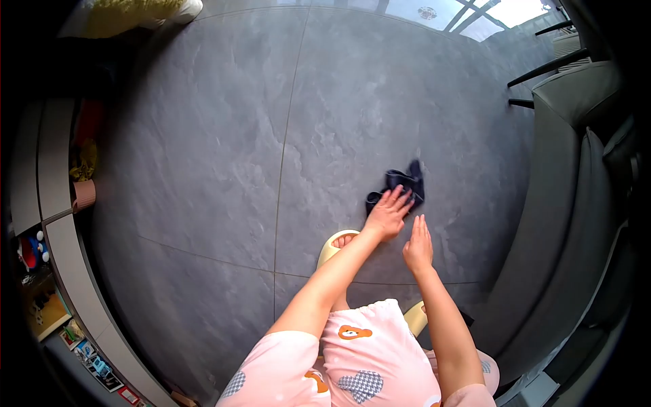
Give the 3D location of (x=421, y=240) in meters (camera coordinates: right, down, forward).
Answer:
(0.225, 0.082, 0.447)

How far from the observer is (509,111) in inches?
17.54

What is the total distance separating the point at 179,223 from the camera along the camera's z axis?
56.1 centimetres

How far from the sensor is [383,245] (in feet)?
1.889

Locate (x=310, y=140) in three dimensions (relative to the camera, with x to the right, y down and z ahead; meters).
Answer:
(-0.037, -0.159, 0.500)

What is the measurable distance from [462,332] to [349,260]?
26.5cm

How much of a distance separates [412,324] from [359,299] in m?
0.212

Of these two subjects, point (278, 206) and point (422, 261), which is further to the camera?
point (278, 206)

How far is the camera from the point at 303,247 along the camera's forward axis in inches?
22.48

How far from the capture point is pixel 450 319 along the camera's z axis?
11.33 inches

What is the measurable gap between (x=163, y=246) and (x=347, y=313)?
2.207ft

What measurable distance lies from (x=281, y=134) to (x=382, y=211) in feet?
1.047

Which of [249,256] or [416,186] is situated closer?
[416,186]

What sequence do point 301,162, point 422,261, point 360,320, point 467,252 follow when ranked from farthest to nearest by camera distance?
point 467,252 → point 301,162 → point 422,261 → point 360,320

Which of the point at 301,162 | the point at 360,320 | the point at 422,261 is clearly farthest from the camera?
the point at 301,162

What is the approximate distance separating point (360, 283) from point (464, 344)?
39.4 centimetres

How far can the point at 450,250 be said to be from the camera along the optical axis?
1.888 ft

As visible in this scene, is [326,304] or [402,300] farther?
[402,300]

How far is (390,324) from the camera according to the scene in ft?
0.923

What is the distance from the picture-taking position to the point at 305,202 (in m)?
0.543

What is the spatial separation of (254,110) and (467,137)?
0.601 meters

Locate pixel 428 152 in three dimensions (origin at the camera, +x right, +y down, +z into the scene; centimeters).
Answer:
(27.7, -14.2, 50.0)

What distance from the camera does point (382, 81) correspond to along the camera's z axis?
460 mm
